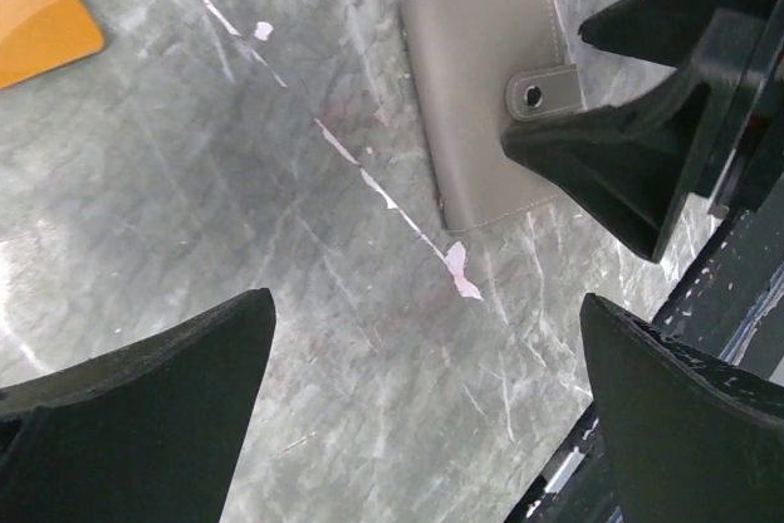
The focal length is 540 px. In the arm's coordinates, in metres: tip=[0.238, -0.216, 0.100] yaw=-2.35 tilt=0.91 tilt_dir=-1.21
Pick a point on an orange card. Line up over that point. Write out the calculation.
Orange card: at (6, 24)
Going straight down, the gripper lands at: (332, 265)
Offset right in the image ≈ -0.104 m
Offset up in the image ≈ 0.081 m
Image right, in the arm's axes = (cos(yaw), sin(yaw)) = (cos(-2.35), sin(-2.35)) = (-0.703, -0.711)
Image up, in the arm's axes = (-sin(yaw), cos(yaw)) = (0.711, -0.703)
Move = offset right × image right + offset up × image up = -0.104 × (-0.703, -0.711) + 0.081 × (0.711, -0.703) = (0.131, 0.017) m
New position = tip + move = (0.238, -0.216) + (0.131, 0.017) = (0.369, -0.199) m
Length of the move = √(0.131² + 0.017²) = 0.132 m
Lined up before the move (within 0.02 m)? 0.132 ≥ 0.02, so no
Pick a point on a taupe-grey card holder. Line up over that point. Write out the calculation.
Taupe-grey card holder: at (494, 79)
Going straight down, the gripper lands at: (332, 265)
Offset right in the image ≈ 0.071 m
Offset up in the image ≈ 0.082 m
Image right, in the arm's axes = (cos(yaw), sin(yaw)) = (cos(-2.35), sin(-2.35)) = (-0.703, -0.711)
Image up, in the arm's axes = (-sin(yaw), cos(yaw)) = (0.711, -0.703)
Move = offset right × image right + offset up × image up = 0.071 × (-0.703, -0.711) + 0.082 × (0.711, -0.703) = (0.008, -0.108) m
New position = tip + move = (0.238, -0.216) + (0.008, -0.108) = (0.246, -0.324) m
Length of the move = √(0.008² + (-0.108)²) = 0.108 m
Lined up before the move (within 0.02 m)? 0.108 ≥ 0.02, so no
